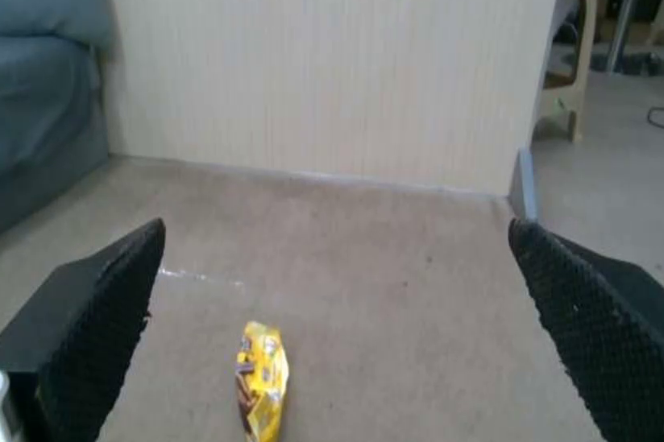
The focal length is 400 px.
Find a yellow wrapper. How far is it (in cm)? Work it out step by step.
Location: (262, 365)
Opposite edges: (238, 396), (284, 396)
Size in the image = 284 - 238 = 46 px
True size ≈ 6.8 cm
Depth = focal length · true size / size in the image = 400 · 6.8 / 46 = 59.1 cm
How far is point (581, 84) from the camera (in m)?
1.345
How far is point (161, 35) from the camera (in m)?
1.105
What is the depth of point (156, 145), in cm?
125.7
